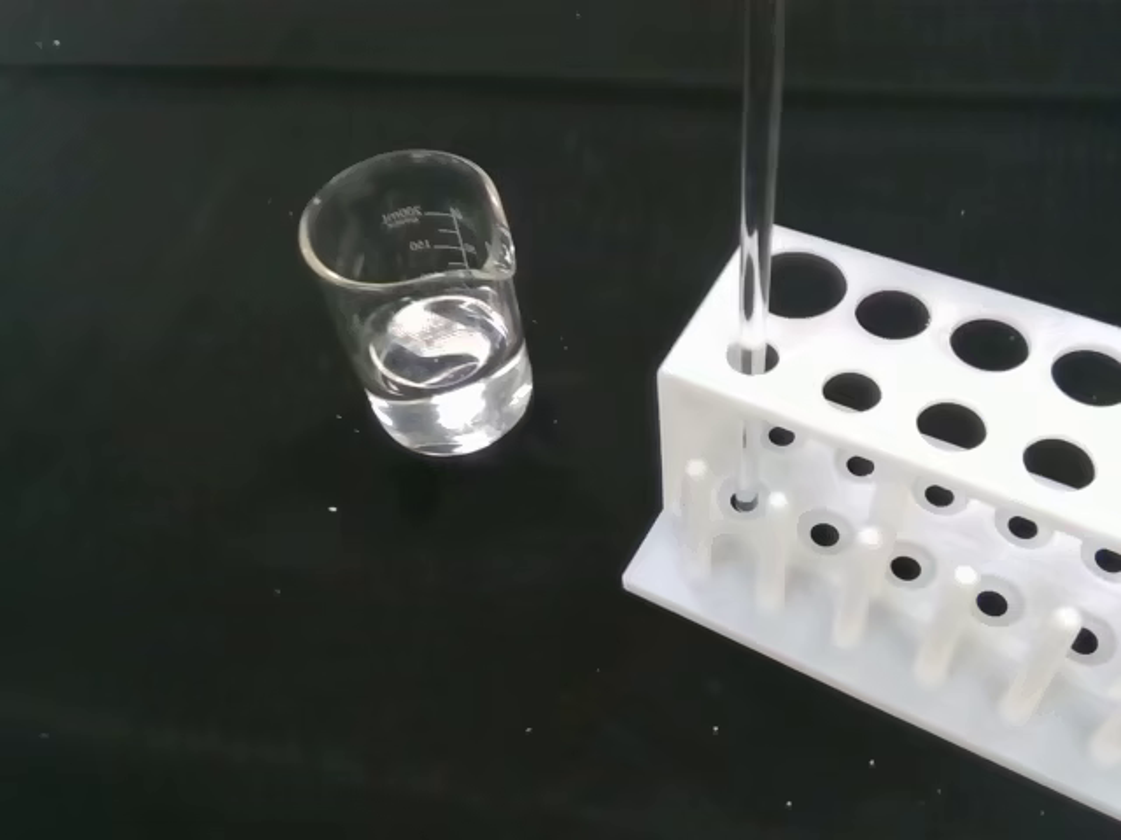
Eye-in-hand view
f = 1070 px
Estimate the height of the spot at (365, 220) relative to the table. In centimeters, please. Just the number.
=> 7.7
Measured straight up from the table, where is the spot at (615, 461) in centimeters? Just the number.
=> 0.0
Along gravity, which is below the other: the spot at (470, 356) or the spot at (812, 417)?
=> spot at (470, 356)
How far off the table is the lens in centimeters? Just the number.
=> 33.7
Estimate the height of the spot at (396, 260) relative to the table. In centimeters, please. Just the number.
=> 5.3
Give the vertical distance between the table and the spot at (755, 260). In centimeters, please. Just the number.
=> 13.3
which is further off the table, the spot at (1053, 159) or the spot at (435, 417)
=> spot at (435, 417)
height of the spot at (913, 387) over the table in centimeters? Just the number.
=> 8.7
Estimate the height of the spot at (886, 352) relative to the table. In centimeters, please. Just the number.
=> 8.8
